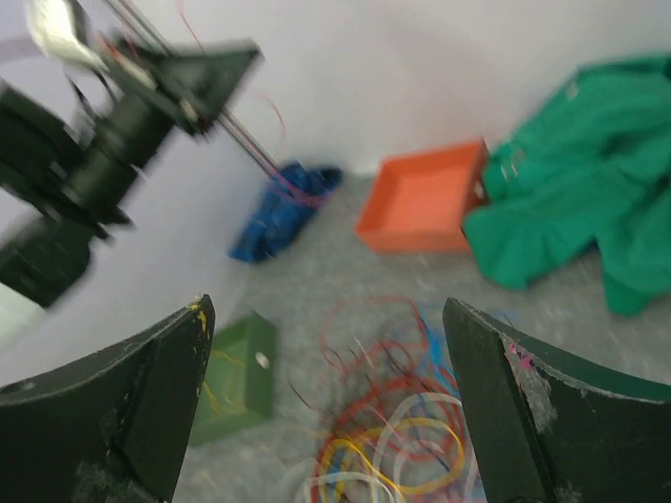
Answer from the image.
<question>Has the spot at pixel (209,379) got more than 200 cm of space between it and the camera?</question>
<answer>no</answer>
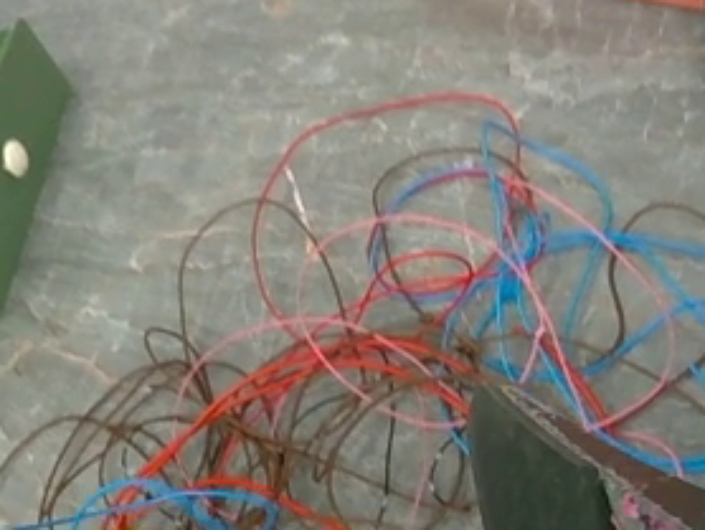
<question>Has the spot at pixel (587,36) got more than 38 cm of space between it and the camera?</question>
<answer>yes</answer>
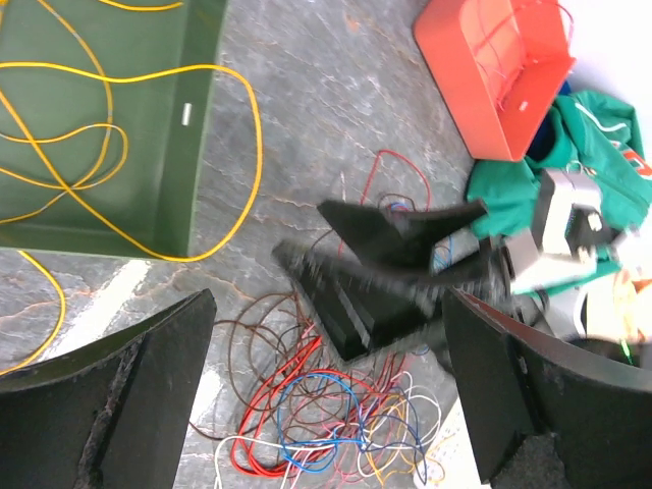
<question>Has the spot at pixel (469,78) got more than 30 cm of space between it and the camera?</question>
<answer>yes</answer>
